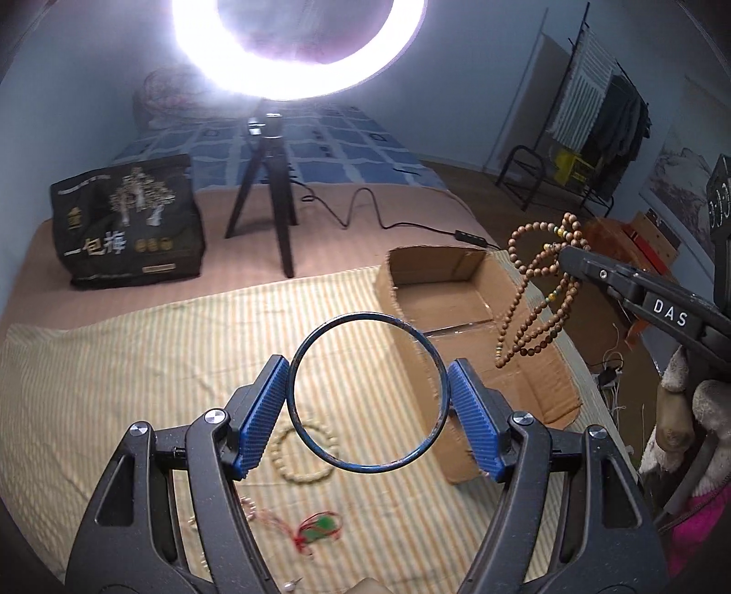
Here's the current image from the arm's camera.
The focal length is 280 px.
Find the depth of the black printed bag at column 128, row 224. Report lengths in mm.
250
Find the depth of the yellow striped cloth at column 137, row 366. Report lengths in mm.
216
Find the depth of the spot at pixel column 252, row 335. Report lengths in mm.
282
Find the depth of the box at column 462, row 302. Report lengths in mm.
376
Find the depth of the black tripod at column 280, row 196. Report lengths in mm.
314
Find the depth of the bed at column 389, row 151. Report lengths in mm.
827
